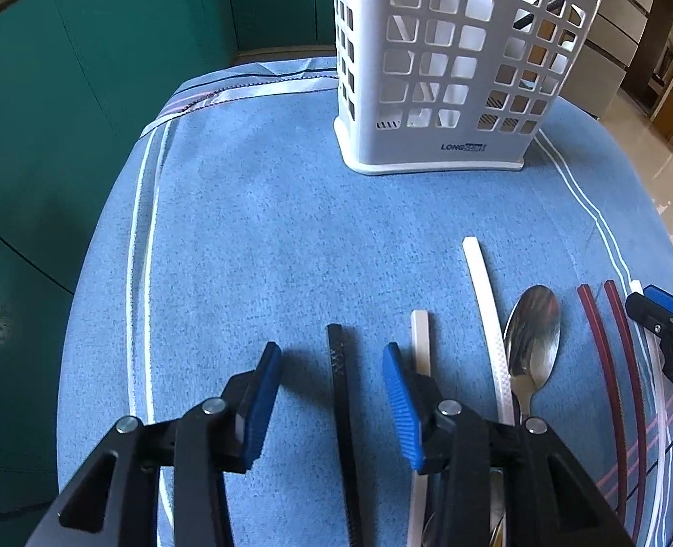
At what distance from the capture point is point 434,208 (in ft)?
0.54

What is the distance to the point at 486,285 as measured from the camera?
0.443 ft

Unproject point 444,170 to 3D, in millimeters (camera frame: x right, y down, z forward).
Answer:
(70, -67, 178)

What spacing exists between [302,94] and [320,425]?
23.0cm

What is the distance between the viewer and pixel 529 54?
0.10 m

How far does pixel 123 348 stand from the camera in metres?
0.12

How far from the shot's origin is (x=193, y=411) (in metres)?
0.07

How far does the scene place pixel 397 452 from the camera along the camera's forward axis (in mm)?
108

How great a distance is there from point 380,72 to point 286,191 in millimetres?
85

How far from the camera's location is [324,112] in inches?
7.89

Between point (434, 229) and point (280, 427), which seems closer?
point (280, 427)

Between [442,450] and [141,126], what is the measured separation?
90.7 cm

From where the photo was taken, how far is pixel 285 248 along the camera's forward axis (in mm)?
151

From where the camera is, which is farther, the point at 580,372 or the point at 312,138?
the point at 312,138

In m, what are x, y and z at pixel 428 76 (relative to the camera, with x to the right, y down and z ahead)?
(0.045, -0.096, 0.118)

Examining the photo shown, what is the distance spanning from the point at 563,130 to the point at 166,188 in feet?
1.16

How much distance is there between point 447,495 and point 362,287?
0.10 metres

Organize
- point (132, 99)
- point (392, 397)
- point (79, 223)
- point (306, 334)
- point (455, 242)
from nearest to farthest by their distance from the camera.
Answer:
point (392, 397)
point (306, 334)
point (455, 242)
point (79, 223)
point (132, 99)

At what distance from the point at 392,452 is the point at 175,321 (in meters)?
0.12

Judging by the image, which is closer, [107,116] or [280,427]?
[280,427]

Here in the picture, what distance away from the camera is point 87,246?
47.4 cm

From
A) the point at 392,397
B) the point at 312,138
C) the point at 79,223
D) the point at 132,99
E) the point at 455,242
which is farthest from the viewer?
the point at 132,99

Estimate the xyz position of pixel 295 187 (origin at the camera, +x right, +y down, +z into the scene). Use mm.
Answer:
(-24, -50, 168)
